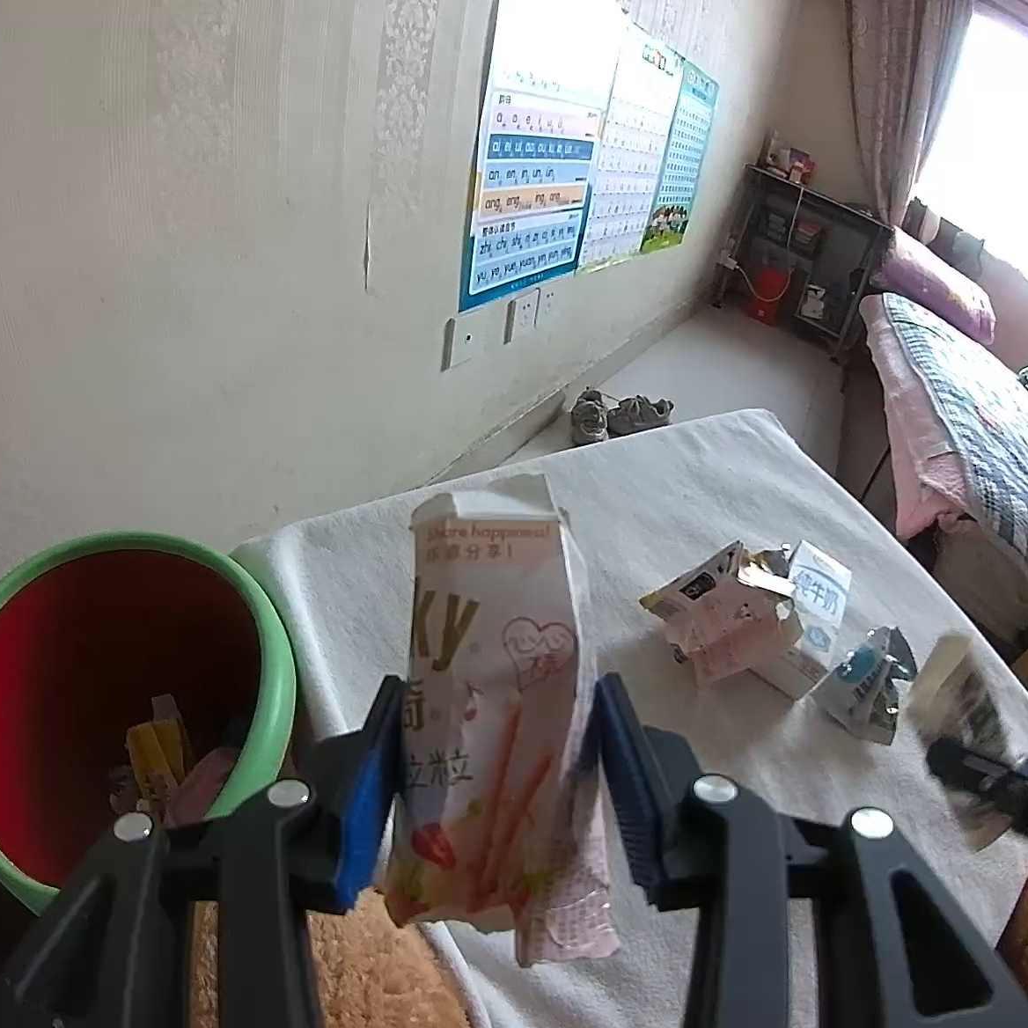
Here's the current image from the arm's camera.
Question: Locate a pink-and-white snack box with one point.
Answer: (496, 714)

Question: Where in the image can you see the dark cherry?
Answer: Not visible

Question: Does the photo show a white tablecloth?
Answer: Yes

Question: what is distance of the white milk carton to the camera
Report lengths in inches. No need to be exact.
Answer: 12 inches

